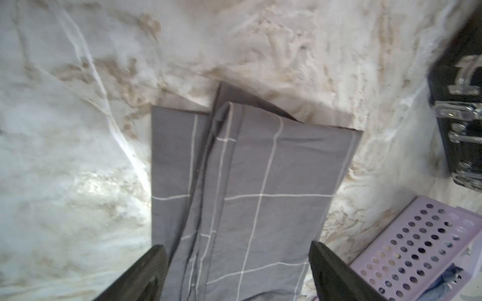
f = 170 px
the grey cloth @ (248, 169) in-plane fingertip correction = 1 cm right; 1 cm up
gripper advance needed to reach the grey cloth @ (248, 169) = 6 cm
